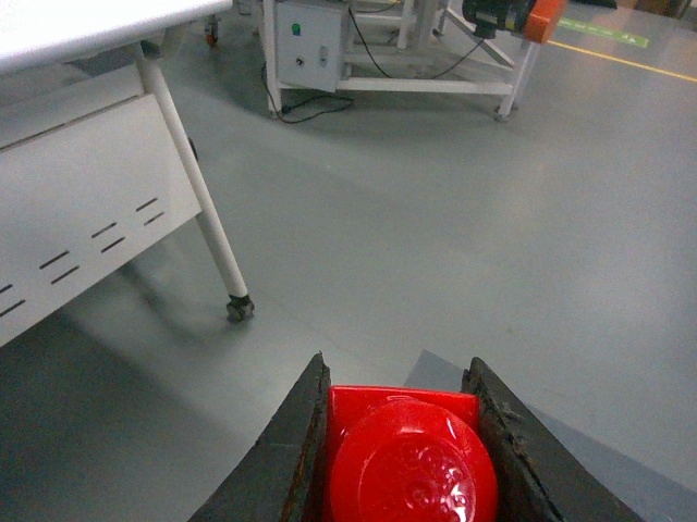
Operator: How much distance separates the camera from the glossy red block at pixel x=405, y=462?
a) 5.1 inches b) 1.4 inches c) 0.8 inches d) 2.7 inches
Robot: d
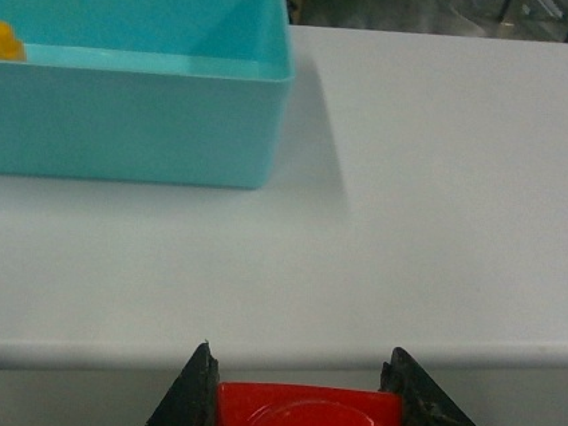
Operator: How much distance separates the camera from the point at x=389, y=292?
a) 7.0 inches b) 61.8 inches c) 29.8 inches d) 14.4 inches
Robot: d
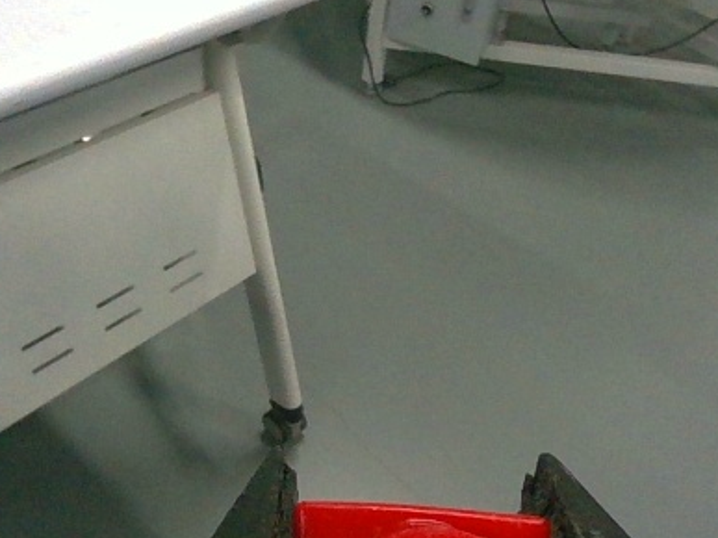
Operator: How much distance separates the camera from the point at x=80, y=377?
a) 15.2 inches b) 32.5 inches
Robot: b
